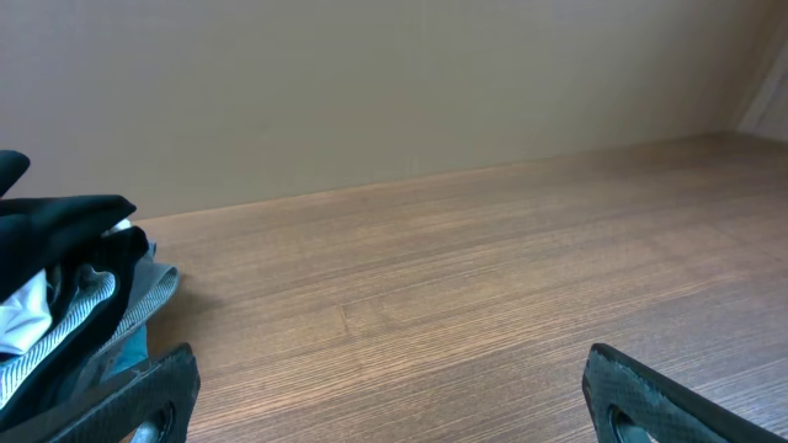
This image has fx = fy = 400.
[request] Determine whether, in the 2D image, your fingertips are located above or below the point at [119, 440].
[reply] Above.
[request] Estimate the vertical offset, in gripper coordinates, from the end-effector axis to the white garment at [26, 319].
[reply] 0.081 meters down.
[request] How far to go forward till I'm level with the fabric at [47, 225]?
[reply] 0.157 meters.
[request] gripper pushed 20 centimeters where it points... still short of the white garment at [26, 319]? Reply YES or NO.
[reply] NO.
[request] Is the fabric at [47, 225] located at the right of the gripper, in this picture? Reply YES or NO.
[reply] NO.
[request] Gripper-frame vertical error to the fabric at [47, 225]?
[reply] 0.042 meters down.
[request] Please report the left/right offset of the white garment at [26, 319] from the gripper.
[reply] 0.216 meters to the left.
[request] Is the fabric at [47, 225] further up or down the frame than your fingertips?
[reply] Up.
